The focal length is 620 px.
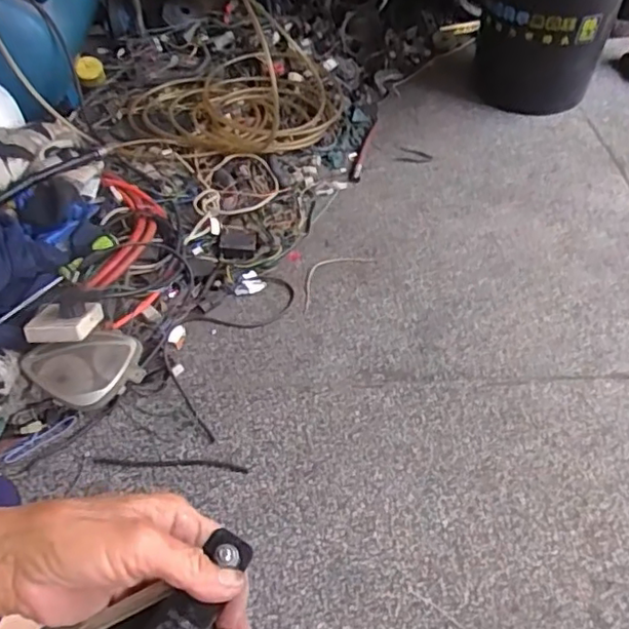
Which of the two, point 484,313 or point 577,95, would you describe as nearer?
point 484,313

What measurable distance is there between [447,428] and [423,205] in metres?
0.525

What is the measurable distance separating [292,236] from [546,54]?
70.4 cm

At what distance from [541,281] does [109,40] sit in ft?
4.420

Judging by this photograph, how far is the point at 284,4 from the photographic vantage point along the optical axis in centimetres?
161.0

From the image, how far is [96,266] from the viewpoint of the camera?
1.006 meters

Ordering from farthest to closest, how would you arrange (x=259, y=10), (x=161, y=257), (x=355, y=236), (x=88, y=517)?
(x=259, y=10) → (x=355, y=236) → (x=161, y=257) → (x=88, y=517)

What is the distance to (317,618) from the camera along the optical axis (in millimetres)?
745

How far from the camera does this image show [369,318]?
3.457 ft

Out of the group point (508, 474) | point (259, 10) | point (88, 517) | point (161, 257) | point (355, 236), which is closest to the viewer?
point (88, 517)

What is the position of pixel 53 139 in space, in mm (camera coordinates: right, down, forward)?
(-502, -337, 1187)

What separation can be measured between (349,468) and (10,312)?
1.869 ft

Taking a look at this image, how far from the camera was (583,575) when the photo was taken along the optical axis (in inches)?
30.49

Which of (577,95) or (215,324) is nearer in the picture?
(215,324)

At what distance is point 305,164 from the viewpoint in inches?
51.42

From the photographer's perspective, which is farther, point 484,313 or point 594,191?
point 594,191

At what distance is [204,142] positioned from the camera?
1.301 m

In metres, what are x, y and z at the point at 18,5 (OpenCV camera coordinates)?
(-0.617, -0.644, 1.293)

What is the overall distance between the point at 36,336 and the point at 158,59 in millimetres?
997

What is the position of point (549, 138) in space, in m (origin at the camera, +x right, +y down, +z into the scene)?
(0.528, -0.397, 1.422)

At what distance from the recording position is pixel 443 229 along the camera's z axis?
1.209 metres

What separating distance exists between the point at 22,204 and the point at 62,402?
40.8cm

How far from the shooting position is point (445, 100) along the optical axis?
4.904 feet
